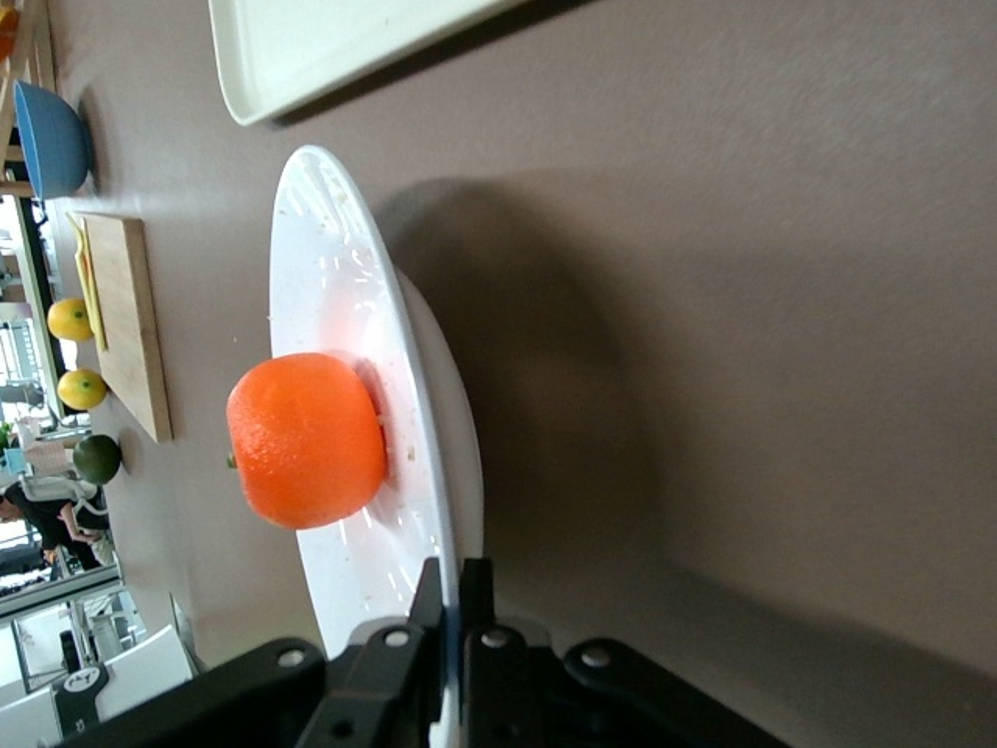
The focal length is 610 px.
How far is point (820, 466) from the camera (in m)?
0.137
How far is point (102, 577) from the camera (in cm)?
131.8
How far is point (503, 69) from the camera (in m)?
0.189
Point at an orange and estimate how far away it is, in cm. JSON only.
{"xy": [302, 416], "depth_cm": 22.3}
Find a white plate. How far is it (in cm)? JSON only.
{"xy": [285, 53], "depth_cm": 29.1}
